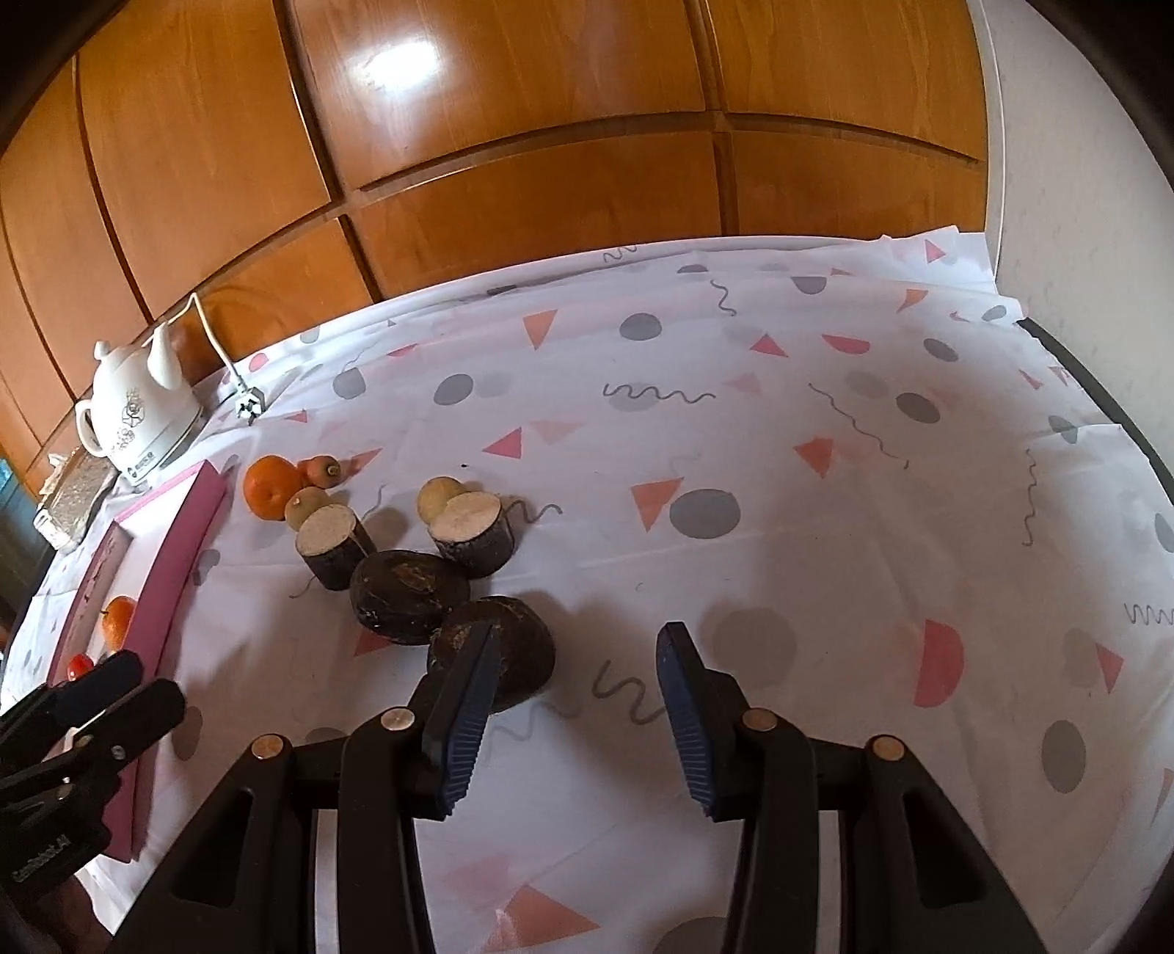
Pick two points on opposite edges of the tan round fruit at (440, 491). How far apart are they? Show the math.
Real span ≈ 2.4 cm
Edges: (417, 512), (455, 479)
Span in the image = √((455 − 417)² + (512 − 479)²) = 50 px
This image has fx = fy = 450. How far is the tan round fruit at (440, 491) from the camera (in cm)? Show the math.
Distance = focal length × real span ÷ span in the image = 450 × 2.4 ÷ 50 = 21.6 cm
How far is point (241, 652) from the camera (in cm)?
17.6
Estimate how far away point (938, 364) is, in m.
0.233
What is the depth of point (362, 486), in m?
0.250
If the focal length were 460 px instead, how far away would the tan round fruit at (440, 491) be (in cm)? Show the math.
Distance = focal length × real span ÷ span in the image = 460 × 2.4 ÷ 50 = 22.1 cm
